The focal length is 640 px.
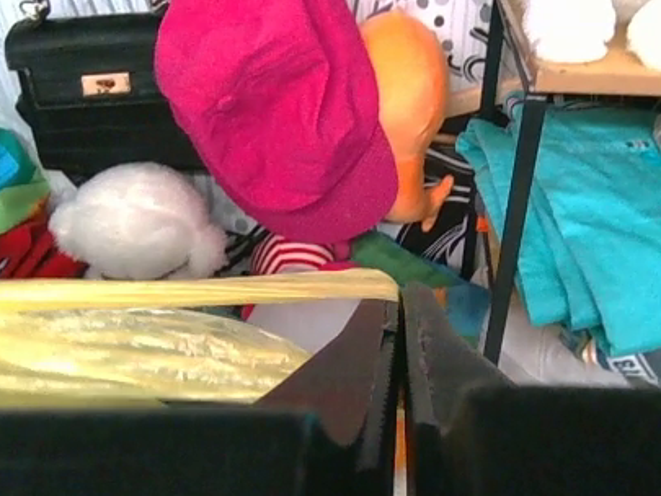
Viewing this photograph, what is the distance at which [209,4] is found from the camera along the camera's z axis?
45.2cm

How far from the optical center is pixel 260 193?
1.696 feet

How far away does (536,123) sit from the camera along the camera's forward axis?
0.35 m

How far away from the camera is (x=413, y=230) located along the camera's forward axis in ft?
2.22

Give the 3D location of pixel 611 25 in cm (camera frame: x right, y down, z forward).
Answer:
(16.4, -13.0, 34.9)

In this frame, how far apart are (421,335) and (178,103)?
380 millimetres

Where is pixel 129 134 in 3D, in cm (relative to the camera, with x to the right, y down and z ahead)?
(-17.9, -10.3, 58.6)

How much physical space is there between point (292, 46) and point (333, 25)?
42 mm

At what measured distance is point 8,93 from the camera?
0.68 m

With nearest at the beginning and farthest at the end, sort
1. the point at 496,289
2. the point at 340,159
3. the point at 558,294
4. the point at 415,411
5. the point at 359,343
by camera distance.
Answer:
the point at 415,411
the point at 359,343
the point at 558,294
the point at 496,289
the point at 340,159

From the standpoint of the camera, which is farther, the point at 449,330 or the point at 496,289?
the point at 496,289

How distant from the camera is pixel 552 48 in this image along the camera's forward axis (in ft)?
1.16

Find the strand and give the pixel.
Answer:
[137,294]

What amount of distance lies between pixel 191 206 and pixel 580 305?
1.180ft

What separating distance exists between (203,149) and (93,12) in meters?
0.22

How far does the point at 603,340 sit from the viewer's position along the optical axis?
1.204 feet

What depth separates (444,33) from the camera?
566mm

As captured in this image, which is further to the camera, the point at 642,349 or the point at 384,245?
the point at 384,245
